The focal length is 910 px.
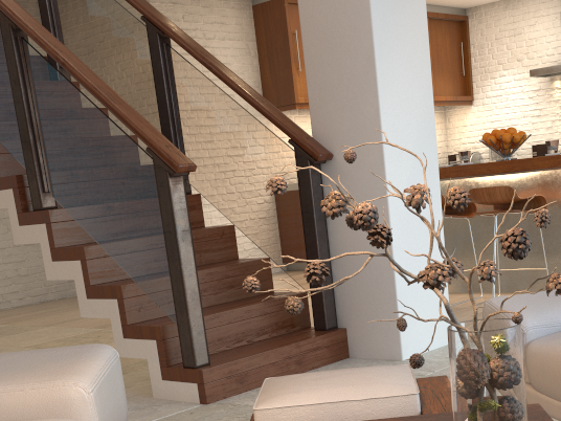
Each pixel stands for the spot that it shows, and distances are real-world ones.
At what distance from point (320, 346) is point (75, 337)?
8.97 feet

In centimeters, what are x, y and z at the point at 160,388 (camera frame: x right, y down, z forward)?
(-56, 82, 424)

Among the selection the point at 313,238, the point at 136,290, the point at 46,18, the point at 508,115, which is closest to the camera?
the point at 136,290

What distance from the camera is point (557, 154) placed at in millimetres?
6160

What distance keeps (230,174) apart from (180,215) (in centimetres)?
110

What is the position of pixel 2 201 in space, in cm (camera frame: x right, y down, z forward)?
(-145, -3, 499)

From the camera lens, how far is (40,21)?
6204 mm

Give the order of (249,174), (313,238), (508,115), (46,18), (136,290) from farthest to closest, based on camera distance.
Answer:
1. (508,115)
2. (46,18)
3. (249,174)
4. (313,238)
5. (136,290)

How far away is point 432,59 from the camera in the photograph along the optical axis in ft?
38.0

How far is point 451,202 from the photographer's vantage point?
1365 millimetres

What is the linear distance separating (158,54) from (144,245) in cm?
149

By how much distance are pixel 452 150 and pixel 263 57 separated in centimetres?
351

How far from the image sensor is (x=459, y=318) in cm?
558

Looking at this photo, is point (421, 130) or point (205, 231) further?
point (205, 231)

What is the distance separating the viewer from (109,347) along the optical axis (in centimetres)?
267

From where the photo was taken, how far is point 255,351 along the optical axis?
434 centimetres

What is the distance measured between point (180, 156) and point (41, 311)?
5.24m

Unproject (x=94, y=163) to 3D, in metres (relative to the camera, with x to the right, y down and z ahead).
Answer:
(-0.86, -0.20, 4.46)

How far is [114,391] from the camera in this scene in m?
2.56

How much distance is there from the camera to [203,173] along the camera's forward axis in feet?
17.4

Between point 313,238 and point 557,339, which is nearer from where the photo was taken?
point 557,339

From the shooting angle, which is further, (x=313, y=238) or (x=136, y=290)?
(x=313, y=238)

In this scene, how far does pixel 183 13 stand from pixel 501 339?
8295 millimetres
